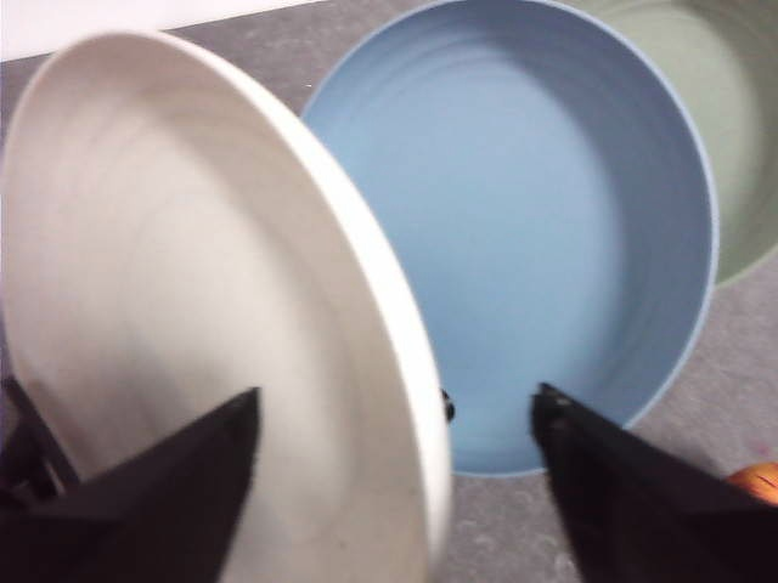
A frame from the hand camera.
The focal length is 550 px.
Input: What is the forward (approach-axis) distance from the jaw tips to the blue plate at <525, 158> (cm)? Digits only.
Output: 12.7
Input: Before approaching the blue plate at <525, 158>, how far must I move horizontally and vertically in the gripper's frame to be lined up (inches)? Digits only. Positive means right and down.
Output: 2.1, -1.7
